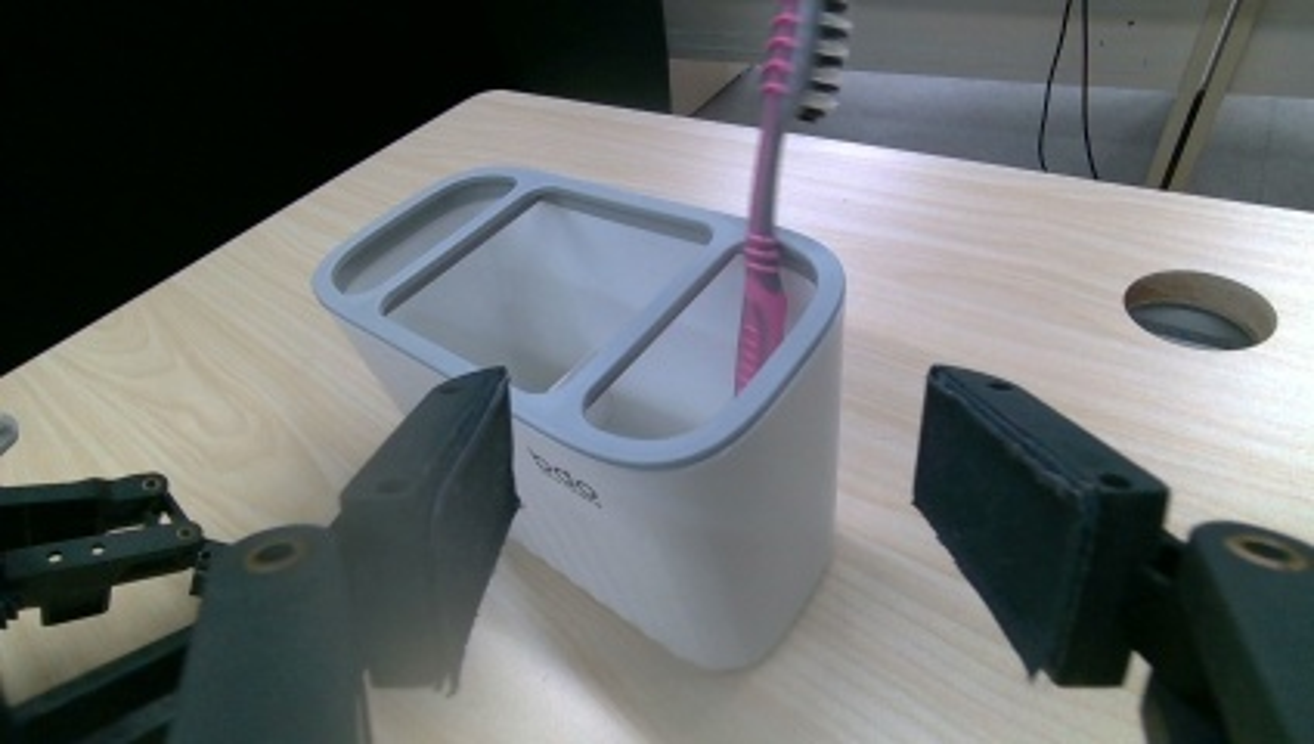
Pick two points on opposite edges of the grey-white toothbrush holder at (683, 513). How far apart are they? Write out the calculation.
Physical size ≈ 16.4 cm
Opposite edges: (410, 203), (831, 513)
Size in the image = sqrt((831 - 410)^2 + (513 - 203)^2) = 523 px
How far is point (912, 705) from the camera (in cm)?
18.9
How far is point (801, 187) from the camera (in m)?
0.391
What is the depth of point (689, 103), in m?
1.924
